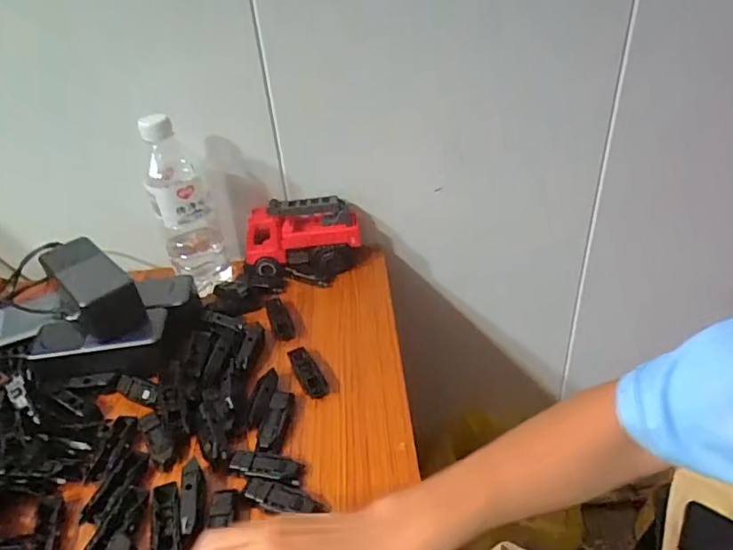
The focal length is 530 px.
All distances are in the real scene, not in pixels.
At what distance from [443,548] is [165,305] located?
394mm

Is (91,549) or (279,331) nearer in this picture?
(91,549)

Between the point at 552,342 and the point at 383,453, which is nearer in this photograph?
the point at 383,453

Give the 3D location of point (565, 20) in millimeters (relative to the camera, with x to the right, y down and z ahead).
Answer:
(175, -225, 472)

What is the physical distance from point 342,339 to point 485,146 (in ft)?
0.813

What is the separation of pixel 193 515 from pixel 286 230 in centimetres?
34.6

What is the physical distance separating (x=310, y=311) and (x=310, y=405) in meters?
0.133

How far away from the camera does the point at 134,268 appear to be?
0.745 metres

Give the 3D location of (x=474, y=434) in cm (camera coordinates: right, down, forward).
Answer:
(18.1, 26.7, 89.4)

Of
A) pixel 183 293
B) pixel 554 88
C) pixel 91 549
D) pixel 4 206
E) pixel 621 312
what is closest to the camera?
pixel 91 549

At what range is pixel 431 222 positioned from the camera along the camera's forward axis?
2.828 ft

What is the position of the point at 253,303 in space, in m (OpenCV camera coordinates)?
(-0.134, 0.034, 0.638)

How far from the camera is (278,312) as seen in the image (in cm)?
60.7

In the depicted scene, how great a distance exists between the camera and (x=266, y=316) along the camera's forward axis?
61.0 cm

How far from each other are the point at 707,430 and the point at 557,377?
59.3 cm

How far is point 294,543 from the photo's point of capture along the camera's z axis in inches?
11.93

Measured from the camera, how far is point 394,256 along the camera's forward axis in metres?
0.719

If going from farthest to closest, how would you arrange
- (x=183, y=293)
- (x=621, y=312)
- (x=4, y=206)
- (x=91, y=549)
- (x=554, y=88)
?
(x=621, y=312), (x=4, y=206), (x=183, y=293), (x=554, y=88), (x=91, y=549)

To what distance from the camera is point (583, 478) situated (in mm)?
342

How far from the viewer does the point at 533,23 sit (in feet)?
1.417

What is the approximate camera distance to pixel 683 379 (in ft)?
1.054

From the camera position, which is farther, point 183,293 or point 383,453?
point 183,293

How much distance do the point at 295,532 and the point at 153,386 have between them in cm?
26.9
